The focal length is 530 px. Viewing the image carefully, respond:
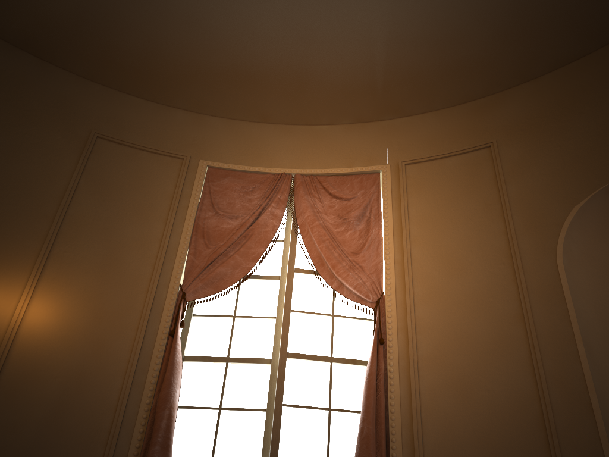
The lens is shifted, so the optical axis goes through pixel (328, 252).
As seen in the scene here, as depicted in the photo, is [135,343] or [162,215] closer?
[135,343]

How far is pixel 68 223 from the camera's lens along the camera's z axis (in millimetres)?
3346

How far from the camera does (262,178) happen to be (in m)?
3.96

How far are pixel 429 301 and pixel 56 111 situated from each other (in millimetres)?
2890

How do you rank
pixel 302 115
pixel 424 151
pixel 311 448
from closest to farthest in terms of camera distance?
pixel 311 448
pixel 424 151
pixel 302 115

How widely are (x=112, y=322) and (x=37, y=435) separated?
70 centimetres

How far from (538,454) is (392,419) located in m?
0.74

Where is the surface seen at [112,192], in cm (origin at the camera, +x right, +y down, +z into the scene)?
(-147, -41, 358)

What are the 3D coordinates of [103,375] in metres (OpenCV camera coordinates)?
(-1.26, 0.68, 2.93)

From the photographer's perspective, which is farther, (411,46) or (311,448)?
(411,46)

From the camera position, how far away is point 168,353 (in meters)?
3.05

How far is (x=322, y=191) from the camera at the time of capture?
12.8 feet

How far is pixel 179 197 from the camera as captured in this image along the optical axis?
12.2 ft

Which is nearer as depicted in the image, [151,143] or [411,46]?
[411,46]

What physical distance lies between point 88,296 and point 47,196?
76cm

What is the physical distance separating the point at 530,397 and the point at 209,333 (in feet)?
6.49

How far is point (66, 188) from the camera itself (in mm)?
3464

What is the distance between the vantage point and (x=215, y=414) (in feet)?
10.3

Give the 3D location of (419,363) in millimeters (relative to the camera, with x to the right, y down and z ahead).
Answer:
(516, 631, 3000)

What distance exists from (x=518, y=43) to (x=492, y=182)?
0.99 m

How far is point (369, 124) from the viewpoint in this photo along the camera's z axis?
423 centimetres

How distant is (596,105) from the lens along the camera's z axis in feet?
11.2

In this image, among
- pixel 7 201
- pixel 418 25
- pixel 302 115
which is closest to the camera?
pixel 7 201
